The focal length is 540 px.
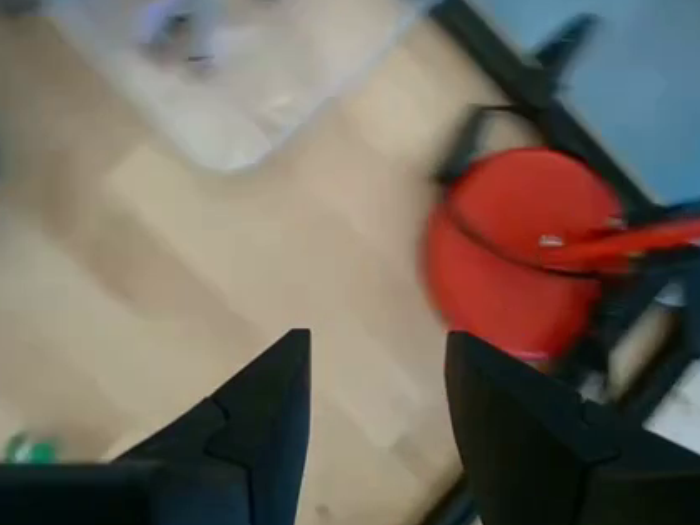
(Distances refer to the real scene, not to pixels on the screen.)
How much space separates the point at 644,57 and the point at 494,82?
1.284m

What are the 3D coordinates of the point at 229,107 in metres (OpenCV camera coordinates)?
(-0.080, -0.103, 0.356)

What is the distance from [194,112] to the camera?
0.352m

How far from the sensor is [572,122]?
38.8cm

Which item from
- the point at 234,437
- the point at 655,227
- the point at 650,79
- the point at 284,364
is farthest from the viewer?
the point at 650,79

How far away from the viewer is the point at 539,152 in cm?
37.5

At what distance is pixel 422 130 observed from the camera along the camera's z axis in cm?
38.4

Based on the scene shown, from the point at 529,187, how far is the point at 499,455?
1.037 feet

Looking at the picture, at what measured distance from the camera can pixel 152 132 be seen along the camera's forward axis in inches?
13.62

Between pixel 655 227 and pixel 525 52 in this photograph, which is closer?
pixel 655 227

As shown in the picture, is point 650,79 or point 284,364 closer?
point 284,364

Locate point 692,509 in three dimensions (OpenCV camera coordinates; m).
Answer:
(0.028, 0.020, 0.045)

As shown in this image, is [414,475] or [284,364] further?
[414,475]

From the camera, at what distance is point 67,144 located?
0.335 m

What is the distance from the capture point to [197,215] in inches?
13.81

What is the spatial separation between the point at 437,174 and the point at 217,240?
15.1cm

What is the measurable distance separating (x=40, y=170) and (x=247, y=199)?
12.9 cm

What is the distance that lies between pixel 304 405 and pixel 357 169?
29.6 cm

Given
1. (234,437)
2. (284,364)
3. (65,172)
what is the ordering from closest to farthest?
(234,437), (284,364), (65,172)

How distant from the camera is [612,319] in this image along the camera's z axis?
354 millimetres

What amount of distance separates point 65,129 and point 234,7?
0.445 feet

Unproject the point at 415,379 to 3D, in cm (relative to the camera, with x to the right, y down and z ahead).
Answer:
(4.5, 8.1, 37.9)

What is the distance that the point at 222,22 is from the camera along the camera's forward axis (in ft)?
1.169
